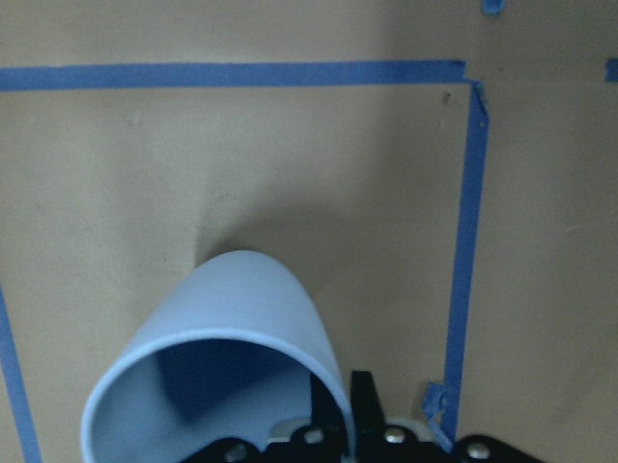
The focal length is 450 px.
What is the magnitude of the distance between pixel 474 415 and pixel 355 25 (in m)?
0.215

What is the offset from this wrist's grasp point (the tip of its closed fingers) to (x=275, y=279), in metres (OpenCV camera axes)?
(-0.027, -0.039, 0.016)

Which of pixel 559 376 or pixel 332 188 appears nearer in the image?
pixel 332 188

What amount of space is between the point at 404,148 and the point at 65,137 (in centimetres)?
15.5

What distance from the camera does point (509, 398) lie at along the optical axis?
249mm

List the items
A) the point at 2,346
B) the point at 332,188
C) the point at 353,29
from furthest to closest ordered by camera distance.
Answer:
the point at 2,346 > the point at 332,188 > the point at 353,29

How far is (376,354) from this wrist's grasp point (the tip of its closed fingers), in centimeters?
8.2

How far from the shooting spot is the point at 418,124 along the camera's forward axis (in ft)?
0.668

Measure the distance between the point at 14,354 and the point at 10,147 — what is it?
0.363 ft

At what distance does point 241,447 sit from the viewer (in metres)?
0.106

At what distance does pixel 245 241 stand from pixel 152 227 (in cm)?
4.5

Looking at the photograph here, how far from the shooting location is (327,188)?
21.2 cm

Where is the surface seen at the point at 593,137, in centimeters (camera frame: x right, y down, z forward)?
(13.0, -4.3, 20.7)

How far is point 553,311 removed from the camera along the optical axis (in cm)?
23.3

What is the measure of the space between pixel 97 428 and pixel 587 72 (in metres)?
0.236

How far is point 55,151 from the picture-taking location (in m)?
0.204

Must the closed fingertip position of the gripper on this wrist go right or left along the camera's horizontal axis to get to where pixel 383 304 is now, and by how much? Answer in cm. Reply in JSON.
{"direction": "right", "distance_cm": 2.5}

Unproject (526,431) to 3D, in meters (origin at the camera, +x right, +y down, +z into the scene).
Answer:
(0.123, 0.116, 0.256)

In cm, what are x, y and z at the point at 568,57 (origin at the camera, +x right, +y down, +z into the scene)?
(11.2, -7.6, 19.6)

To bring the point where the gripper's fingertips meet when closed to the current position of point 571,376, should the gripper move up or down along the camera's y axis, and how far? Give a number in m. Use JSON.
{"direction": "down", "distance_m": 0.022}

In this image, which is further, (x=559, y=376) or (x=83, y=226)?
(x=559, y=376)

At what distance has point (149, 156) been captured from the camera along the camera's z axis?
0.675 ft

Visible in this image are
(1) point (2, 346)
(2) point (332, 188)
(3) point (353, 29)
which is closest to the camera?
(3) point (353, 29)

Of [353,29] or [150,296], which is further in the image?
[150,296]

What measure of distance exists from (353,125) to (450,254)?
0.262ft

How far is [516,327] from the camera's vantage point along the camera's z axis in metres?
0.236

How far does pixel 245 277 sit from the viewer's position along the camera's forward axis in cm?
16.6
